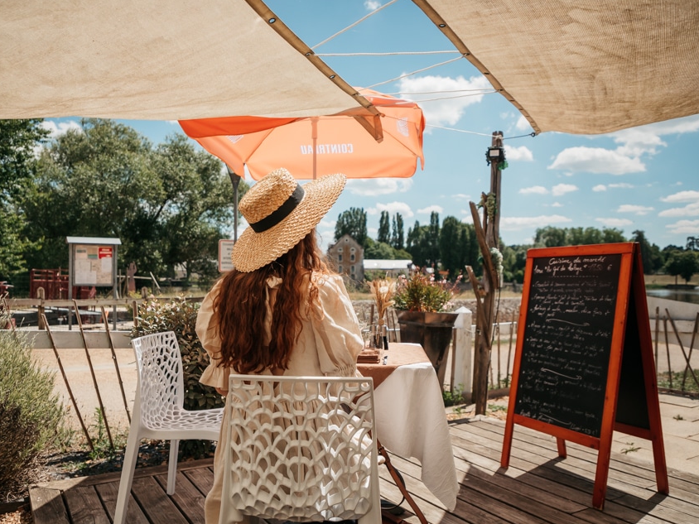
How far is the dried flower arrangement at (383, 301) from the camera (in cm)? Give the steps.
Opposite edges: (374, 279), (384, 324)
True size ~ 25.6 cm
Size in the image = sqrt((384 - 374)**2 + (324 - 279)**2) = 46 px
Focal length ~ 520 px
Depth = focal length * true size / size in the image = 520 * 25.6 / 46 = 289.4 cm
